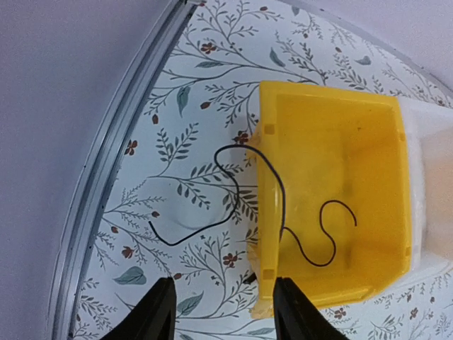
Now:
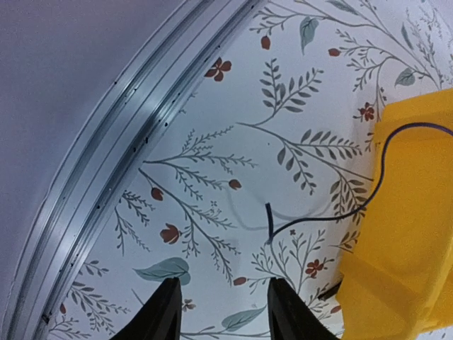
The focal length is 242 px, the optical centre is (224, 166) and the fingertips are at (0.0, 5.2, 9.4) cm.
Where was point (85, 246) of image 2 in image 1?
[85, 272]
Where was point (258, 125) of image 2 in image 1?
[160, 174]
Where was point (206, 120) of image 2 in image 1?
[130, 180]
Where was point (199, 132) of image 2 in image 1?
[128, 188]
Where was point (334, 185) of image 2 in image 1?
[225, 199]
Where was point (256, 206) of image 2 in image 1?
[172, 224]
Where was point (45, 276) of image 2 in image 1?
[66, 301]
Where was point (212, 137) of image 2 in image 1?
[136, 190]
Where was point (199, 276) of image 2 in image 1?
[151, 276]
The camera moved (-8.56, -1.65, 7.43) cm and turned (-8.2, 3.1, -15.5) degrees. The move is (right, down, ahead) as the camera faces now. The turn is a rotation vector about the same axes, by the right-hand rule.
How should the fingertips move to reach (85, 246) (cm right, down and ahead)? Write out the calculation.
Match in image 1: (85, 272)
Lens distortion: too large to triangulate
Depth ~ 13.0 cm
Right of the camera ~ -8.7 cm
Down from the camera ~ 5.1 cm
Offset = (right, down, depth) - fingertips = (-8.7, 5.1, 13.0) - (0.0, 5.2, 9.4) = (-8.7, -0.1, 3.6) cm
Between the fingers? no
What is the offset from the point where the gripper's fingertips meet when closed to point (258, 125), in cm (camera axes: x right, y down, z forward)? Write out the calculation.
Match in image 1: (160, 174)
Lens distortion: small
With the camera's turn undone = (160, 174) rotated by (8.2, -3.1, 15.5) degrees = (150, 120)
Disparity in x = 150 - 258 = -108 px
Pixels from centre = 150 - 224 = -74 px
Depth = (focal length * move right - pixels from centre * move ahead) / disparity = (242 * (-8.56) - (-74) * 7.43) / (-108) = (-2071.52 - (-549.82)) / (-108) = -1521.7 / (-108) = 14.1 cm
Right of the camera ~ 2.1 cm
Down from the camera ~ -2.5 cm
Offset = (right, down, depth) - fingertips = (2.1, -2.5, 14.1) - (0.0, 5.2, 9.4) = (2.1, -7.7, 4.7) cm
Between the fingers? no
